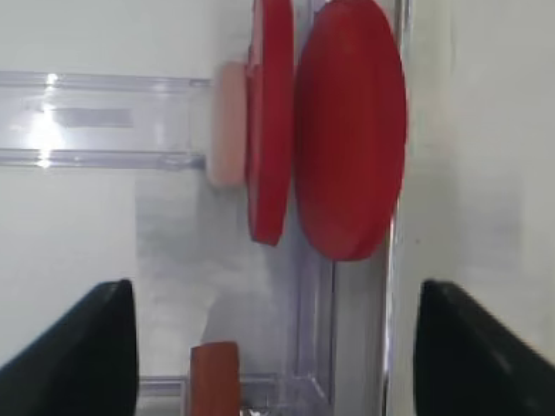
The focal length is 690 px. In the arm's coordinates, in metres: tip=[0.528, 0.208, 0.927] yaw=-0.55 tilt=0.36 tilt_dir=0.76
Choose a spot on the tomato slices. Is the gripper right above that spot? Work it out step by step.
Tomato slices: pixel (328, 142)
Going straight down, the gripper lands at: (244, 229)
Offset right in the image ~ 0.024 m
Offset up in the image ~ 0.026 m
Image right, in the arm's axes = (cos(yaw), sin(yaw)) = (cos(-0.55), sin(-0.55)) = (0.853, -0.523)
Image up, in the arm's axes = (-sin(yaw), cos(yaw)) = (0.523, 0.853)
Move = offset right * image right + offset up * image up = 0.024 * (0.853, -0.523) + 0.026 * (0.523, 0.853) = (0.034, 0.010) m
Goal = tip + move = (0.528, 0.208) + (0.034, 0.010) = (0.562, 0.218) m
Distance to move = sqrt(0.034**2 + 0.010**2) = 0.035 m
Lined up (within 0.02 m)? 0.035 >= 0.02, so no
